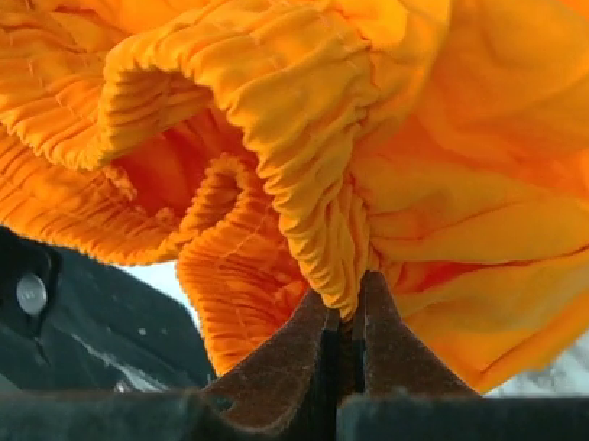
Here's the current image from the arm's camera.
The depth of the spot at pixel column 407, row 388 is 79 millimetres.
Of the pair the spot at pixel column 515, row 33 and the spot at pixel column 3, row 64, the one farther out is the spot at pixel column 3, row 64.
In this image, the depth of the spot at pixel column 355, row 258 is roughly 136 millimetres.
The spot at pixel column 340, row 42 appears at a camera distance of 119 millimetres.
The front-to-back separation from the spot at pixel column 324, row 148 back to the spot at pixel column 36, row 224 is 68 millimetres.
Straight-line distance, the spot at pixel column 515, row 33 to the spot at pixel column 407, row 388: 95 millimetres.
The direct distance between the spot at pixel column 355, row 258 and the spot at pixel column 3, row 64 works out to 100 millimetres.
Measured point to point, the spot at pixel column 324, row 148 and the spot at pixel column 36, row 224 are 103 millimetres apart.
